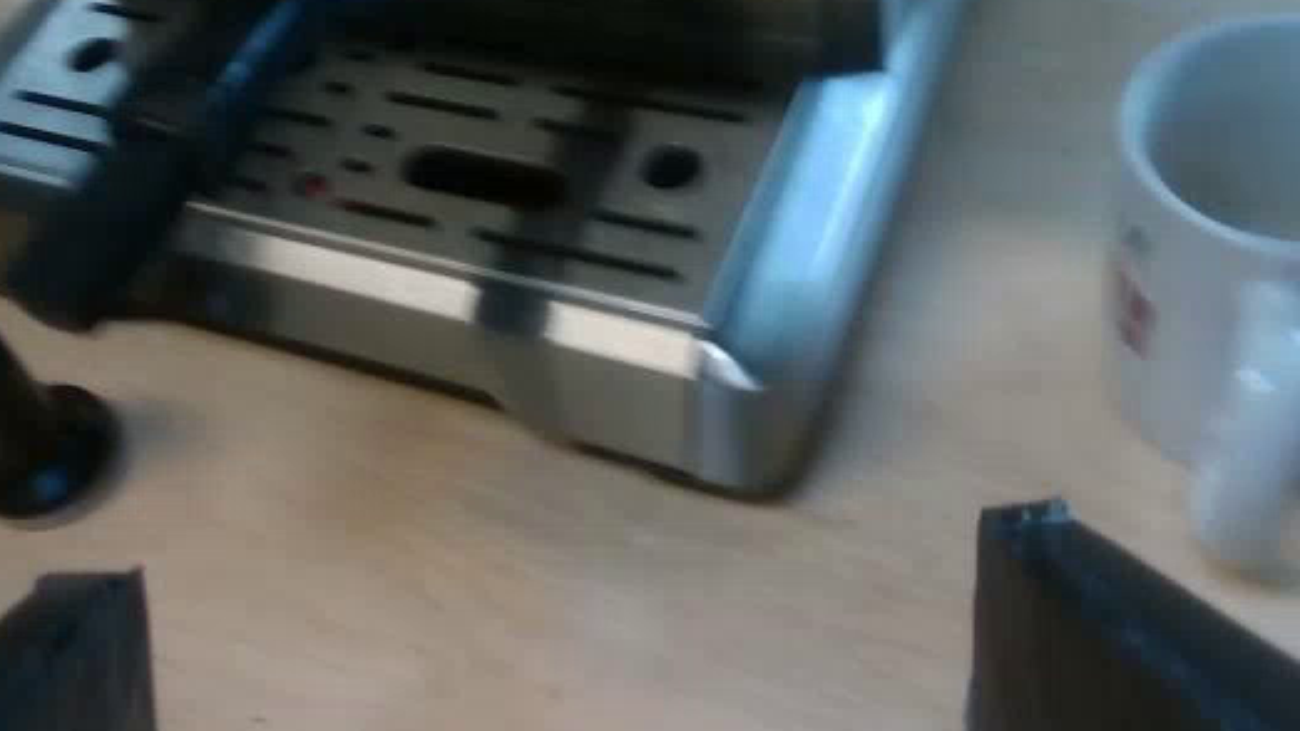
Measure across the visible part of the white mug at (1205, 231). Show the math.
Actual span ~ 13.5 cm
Edge pixels: (1205, 28), (1205, 548)
Span in pixels = 548 - 28 = 520 px
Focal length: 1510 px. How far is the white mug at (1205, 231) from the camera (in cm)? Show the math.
Distance from the camera = focal length * actual span / span in pixels = 1510 * 13.5 / 520 = 39.2 cm
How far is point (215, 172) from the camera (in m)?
0.357
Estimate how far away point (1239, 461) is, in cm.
36.0
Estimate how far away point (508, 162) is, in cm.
47.3
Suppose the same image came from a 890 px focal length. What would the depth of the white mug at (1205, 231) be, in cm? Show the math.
Distance from the camera = focal length * actual span / span in pixels = 890 * 13.5 / 520 = 23.1 cm
